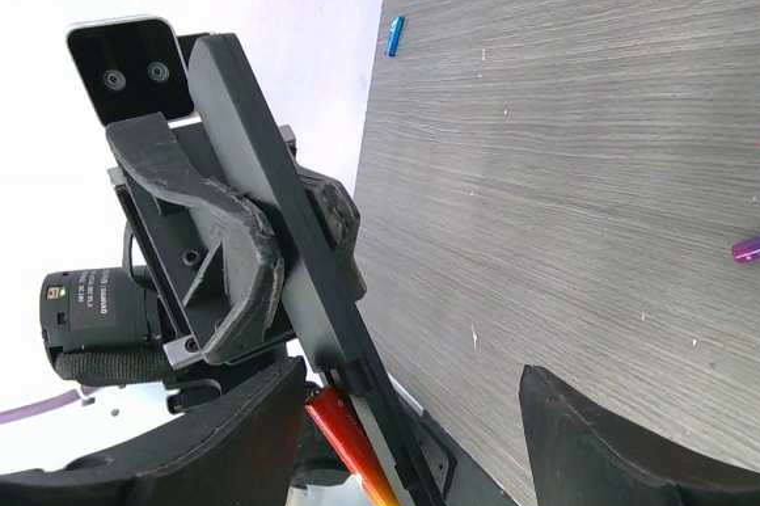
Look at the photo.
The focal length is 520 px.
Prompt: Should you shift left or right to be lined up with the remote control?
A. right B. left
Response: B.

Prompt: State whether the red-orange battery appears left or right of the gripper.
A. right B. left
Response: B.

Prompt: Teleop check — nudging the hand 3cm forward, would it still be short of the remote control?
A. Yes B. No
Response: B.

Prompt: what is distance of the red-orange battery to the camera
A. 22cm B. 7cm C. 10cm D. 15cm
Response: D.

